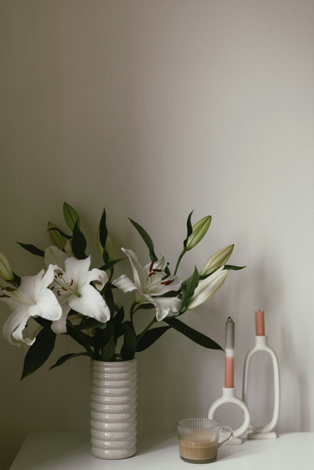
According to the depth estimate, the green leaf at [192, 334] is 4 ft from the camera.
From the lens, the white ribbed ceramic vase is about 4 ft away.
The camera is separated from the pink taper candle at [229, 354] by 4 ft.
